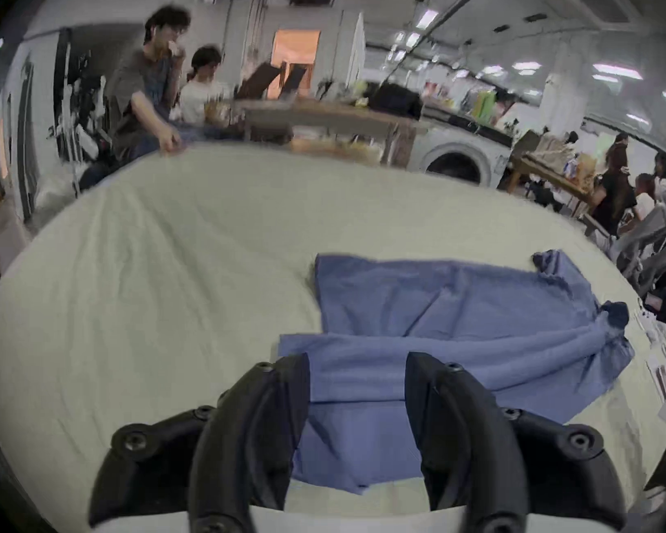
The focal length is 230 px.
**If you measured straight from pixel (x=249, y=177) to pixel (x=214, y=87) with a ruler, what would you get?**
roughly 149.6 cm

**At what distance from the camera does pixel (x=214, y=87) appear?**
Depth: 125.4 cm.

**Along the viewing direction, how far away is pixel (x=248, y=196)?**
It's about 45.2 cm away.

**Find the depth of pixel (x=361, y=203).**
Estimated at 49.4 cm.

